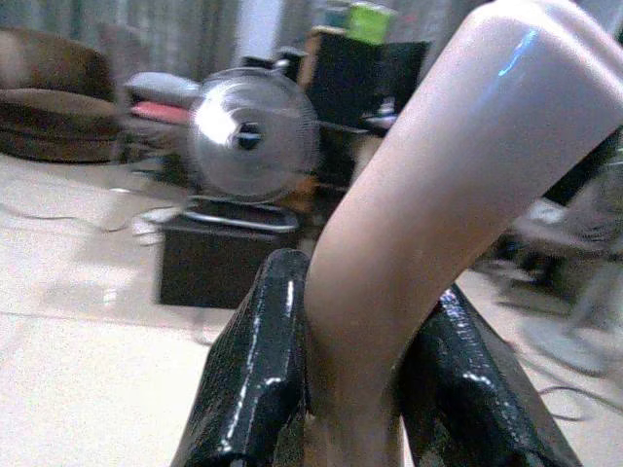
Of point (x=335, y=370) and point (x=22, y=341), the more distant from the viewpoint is point (x=22, y=341).
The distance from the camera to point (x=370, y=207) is 0.060m.
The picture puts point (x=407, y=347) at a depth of 0.065m.
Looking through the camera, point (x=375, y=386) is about 0.067m away.
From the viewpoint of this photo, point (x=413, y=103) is 0.063m away.
